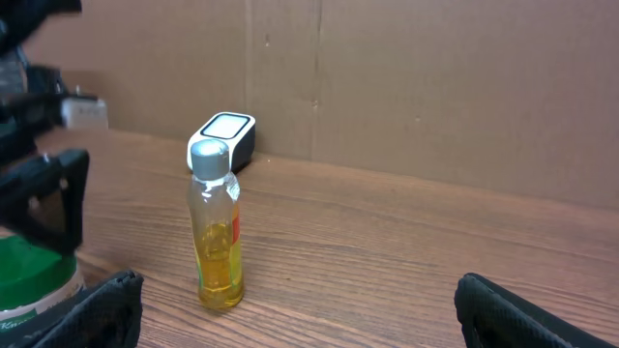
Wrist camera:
With the picture turned half a revolution, where would the gripper lie relative to the green-lidded jar, right or left? left
Suppose the green-lidded jar is pushed on its left side, camera view. Does it slide toward the silver cap at pixel (209, 150)? yes
If you push the bottle at pixel (214, 188) sideways from its left side, as seen from the camera, does it move away from the gripper or toward the gripper? toward the gripper
